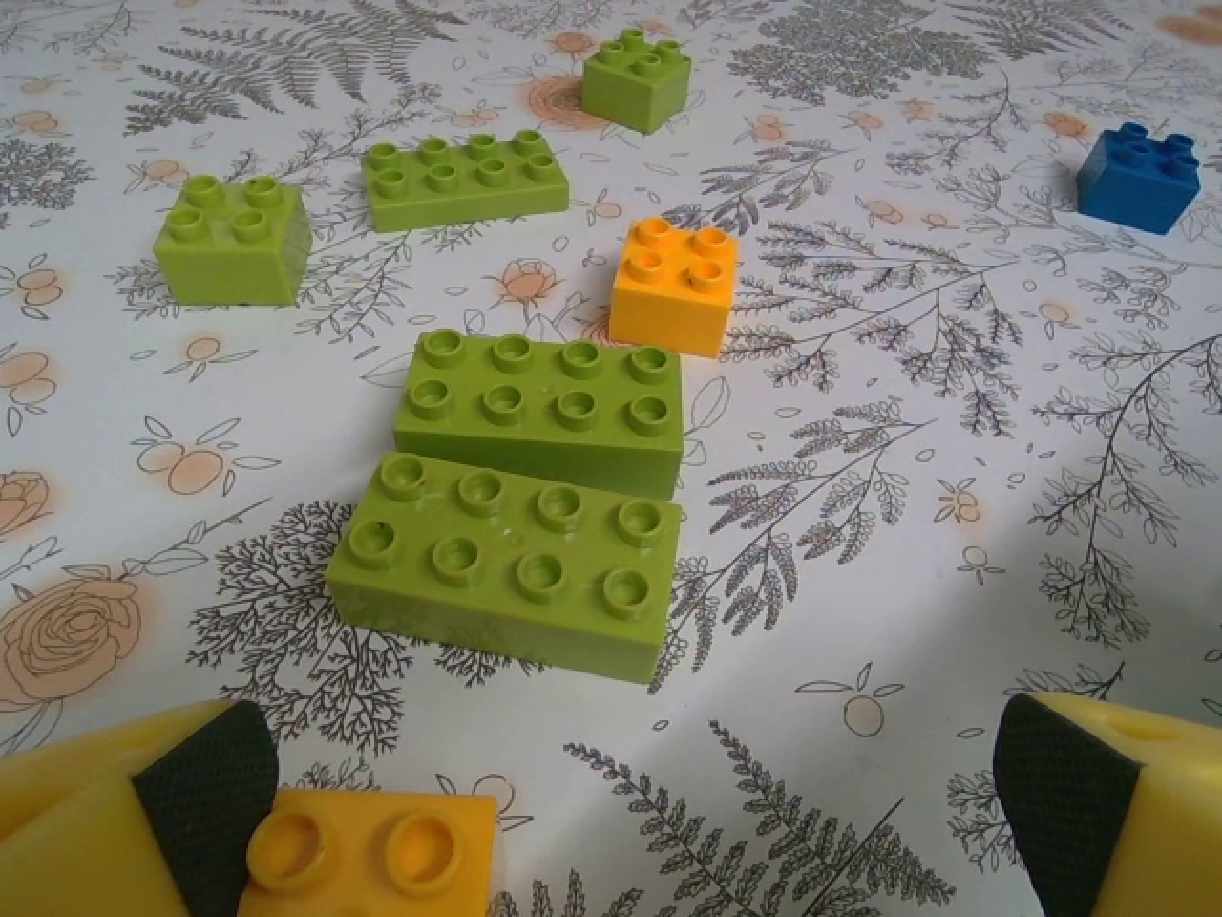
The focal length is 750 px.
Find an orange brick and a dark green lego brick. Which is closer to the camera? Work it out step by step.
Orange brick: pixel (673, 297), depth ≈ 19.7 cm
Dark green lego brick: pixel (579, 411), depth ≈ 16.8 cm
Comparison: 16.8 < 19.7
Answer: dark green lego brick
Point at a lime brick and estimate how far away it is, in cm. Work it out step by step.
Pixel: (482, 558)
Opposite edges: (347, 534), (670, 595)
Size in pixels = √((670 - 347)² + (595 - 534)²) = 329 px
Actual size ≈ 6.1 cm
Distance = focal length × actual size / size in pixels = 750 × 6.1 / 329 = 13.9 cm
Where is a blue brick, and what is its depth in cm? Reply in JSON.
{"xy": [1138, 182], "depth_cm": 26.2}
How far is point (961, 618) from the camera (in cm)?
16.3
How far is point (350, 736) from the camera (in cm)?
13.7
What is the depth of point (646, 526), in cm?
15.0
